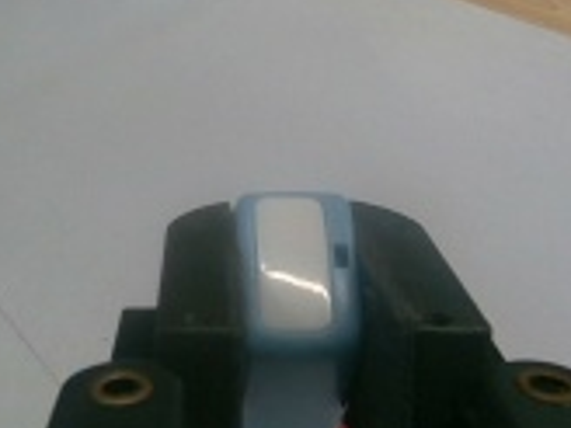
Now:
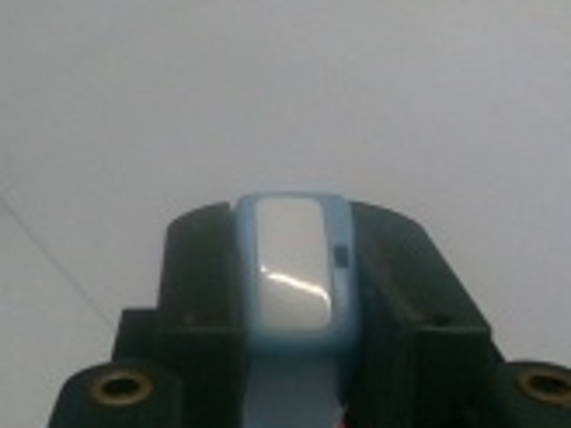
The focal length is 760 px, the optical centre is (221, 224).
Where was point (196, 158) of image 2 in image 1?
[149, 197]
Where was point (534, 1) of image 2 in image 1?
[492, 31]
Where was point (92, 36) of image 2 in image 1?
[46, 69]
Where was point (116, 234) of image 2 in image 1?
[64, 280]
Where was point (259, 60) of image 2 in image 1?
[215, 94]
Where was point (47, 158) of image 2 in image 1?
out of view
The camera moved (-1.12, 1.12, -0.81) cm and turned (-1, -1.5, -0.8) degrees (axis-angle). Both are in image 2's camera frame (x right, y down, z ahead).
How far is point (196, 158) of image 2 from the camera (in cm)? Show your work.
In image 1: (149, 197)
Lens distortion: small
Without the rotation = (149, 197) rotated by (1, 1.5, 0.8) degrees = (169, 183)
Parallax in x = 169 − 196 = -27 px
Pixels from centre = 169 − 221 = -52 px
Depth = (focal length × move right − pixels from centre × move ahead) / parallax = (760 × (-1.12) − (-52) × (-0.81)) / (-27) = (-851.2 − 42.12) / (-27) = -893.32 / (-27) = 33.1 cm
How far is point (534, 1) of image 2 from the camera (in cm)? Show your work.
In image 1: (492, 31)
Lens distortion: small
Without the rotation = (492, 31) rotated by (1, 1.5, 0.8) degrees = (519, 19)
Parallax in y = 19 − 1 = 18 px
Pixels from centre = 19 − 224 = -205 px
Depth = (focal length × move down − pixels from centre × move ahead) / parallax = (760 × 1.12 − (-205) × (-0.81)) / 18 = (851.2 − 166.05) / 18 = 685.15 / 18 = 38.1 cm
